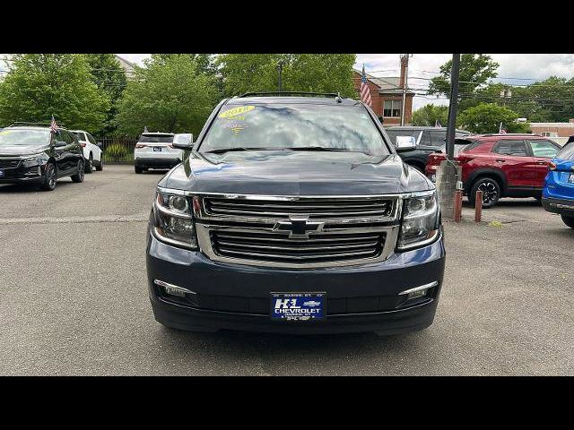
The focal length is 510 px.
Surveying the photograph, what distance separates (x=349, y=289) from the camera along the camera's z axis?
10.2 ft

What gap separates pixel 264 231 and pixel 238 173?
1.56ft

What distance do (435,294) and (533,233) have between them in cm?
613

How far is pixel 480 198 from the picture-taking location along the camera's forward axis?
31.6 ft

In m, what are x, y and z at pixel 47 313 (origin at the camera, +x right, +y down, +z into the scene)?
(-2.07, 0.85, 4.42)

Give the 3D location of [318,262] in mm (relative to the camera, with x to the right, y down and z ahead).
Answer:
(197, 292, 3176)

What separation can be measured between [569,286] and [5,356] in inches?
211

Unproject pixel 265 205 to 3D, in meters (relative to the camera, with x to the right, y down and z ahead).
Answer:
(-0.14, -0.06, 3.16)

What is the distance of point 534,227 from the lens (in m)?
9.30

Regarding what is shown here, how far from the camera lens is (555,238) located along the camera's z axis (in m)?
8.23

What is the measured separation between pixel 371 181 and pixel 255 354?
4.80ft

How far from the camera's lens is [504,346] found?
12.6 feet

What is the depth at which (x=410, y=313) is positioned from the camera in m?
3.30

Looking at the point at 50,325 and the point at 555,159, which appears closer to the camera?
the point at 50,325

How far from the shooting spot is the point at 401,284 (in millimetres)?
3193

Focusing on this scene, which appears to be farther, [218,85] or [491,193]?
[218,85]

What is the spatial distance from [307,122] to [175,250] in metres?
2.04

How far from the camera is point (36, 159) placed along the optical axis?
41.7 feet

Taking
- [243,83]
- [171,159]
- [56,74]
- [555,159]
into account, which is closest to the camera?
[555,159]

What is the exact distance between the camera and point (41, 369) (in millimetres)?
3320

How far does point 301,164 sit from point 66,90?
2982 cm

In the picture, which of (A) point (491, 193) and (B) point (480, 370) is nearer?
(B) point (480, 370)

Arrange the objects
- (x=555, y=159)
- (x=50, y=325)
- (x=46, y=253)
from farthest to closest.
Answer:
(x=555, y=159), (x=46, y=253), (x=50, y=325)
